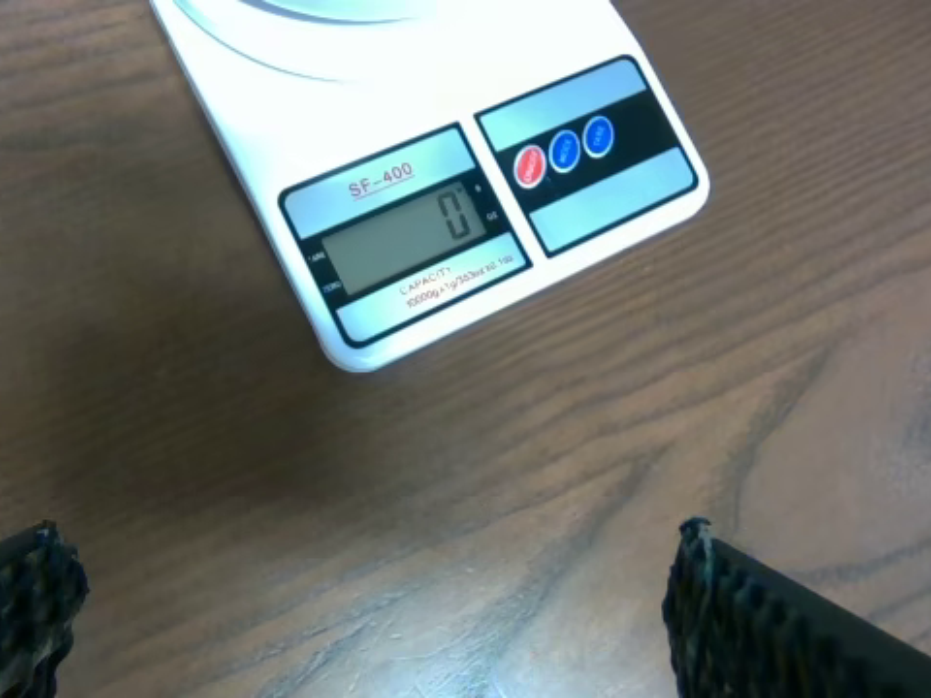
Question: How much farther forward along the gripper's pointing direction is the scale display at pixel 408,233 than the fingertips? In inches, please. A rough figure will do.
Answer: 5in.

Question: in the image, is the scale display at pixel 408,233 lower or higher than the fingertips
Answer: Higher.

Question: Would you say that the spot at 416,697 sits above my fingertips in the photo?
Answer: No.

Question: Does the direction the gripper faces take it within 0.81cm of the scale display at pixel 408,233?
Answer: no

